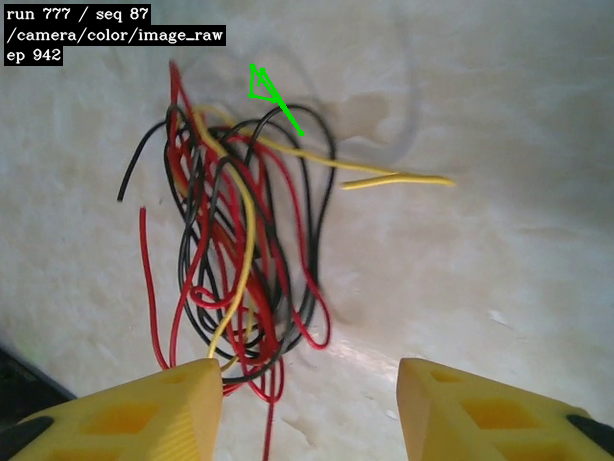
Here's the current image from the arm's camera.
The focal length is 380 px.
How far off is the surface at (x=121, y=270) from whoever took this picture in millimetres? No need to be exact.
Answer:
300 mm
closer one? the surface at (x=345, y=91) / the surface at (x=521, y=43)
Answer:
the surface at (x=521, y=43)
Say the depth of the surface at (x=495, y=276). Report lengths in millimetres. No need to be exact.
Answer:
186 mm
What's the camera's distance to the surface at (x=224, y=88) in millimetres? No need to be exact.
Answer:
249 mm
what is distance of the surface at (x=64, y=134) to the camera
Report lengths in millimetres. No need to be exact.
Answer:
323 mm
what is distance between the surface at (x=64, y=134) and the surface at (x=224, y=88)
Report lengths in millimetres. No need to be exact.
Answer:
172 mm
